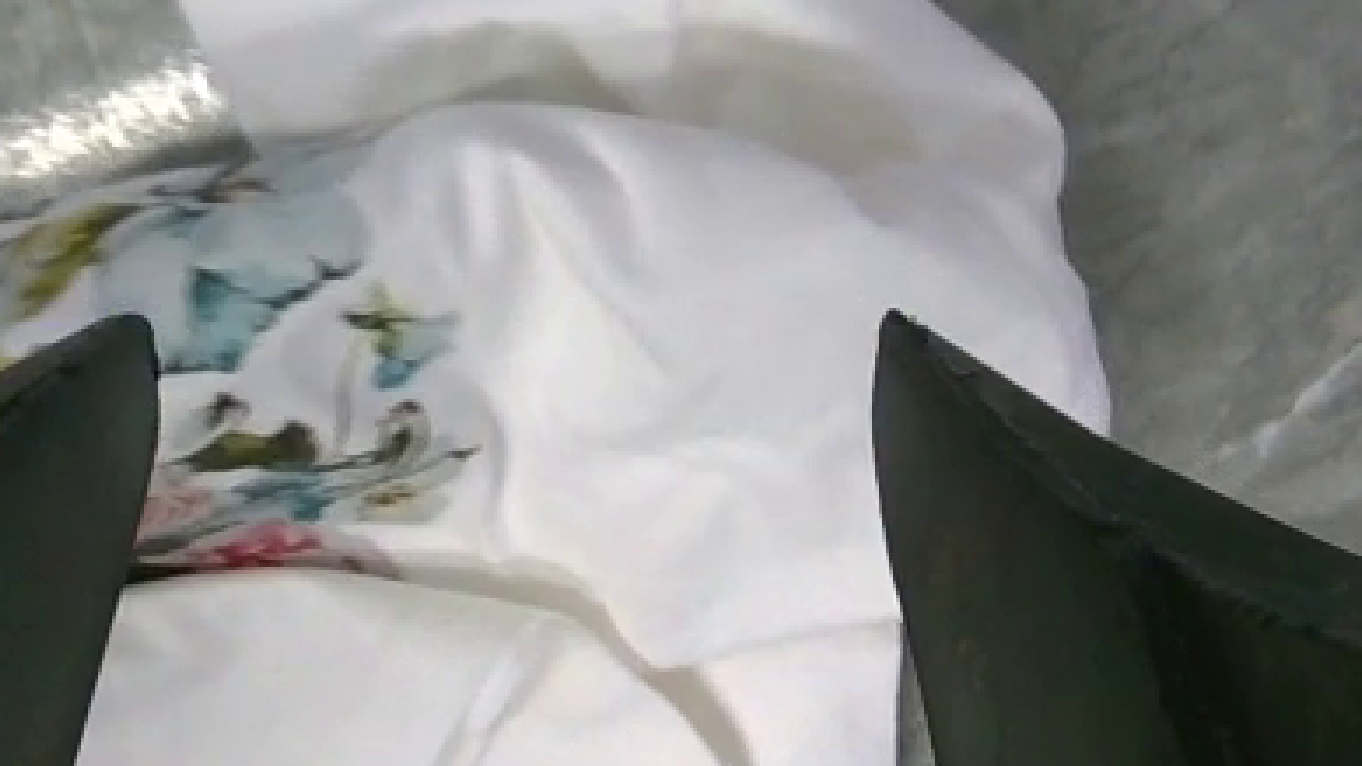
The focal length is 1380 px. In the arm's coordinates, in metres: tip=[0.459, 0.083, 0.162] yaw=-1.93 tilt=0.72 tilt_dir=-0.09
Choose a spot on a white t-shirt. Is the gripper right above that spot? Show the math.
White t-shirt: pixel (516, 330)
Spot straight below the gripper: (663, 184)
Error right in the image ≈ -0.025 m
Error up in the image ≈ -0.027 m
Image right, in the arm's axes = (cos(yaw), sin(yaw)) = (cos(-1.93), sin(-1.93)) = (-0.352, -0.936)
Image up, in the arm's axes = (-sin(yaw), cos(yaw)) = (0.936, -0.352)
Move = error right × image right + error up × image up = -0.025 × (-0.352, -0.936) + (-0.027) × (0.936, -0.352) = (-0.016, 0.033) m
New position = tip + move = (0.459, 0.083) + (-0.016, 0.033) = (0.443, 0.116) m
Length of the move = √((-0.016)² + 0.033²) = 0.037 m
Lined up (within 0.02 m)? 0.037 ≥ 0.02, so no
